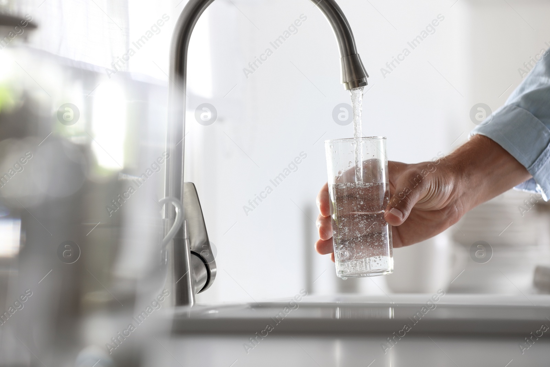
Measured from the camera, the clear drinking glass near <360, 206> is 57.5 cm away.
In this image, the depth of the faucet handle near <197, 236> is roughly 58.8 cm.
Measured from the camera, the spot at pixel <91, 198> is 35.8 cm away.
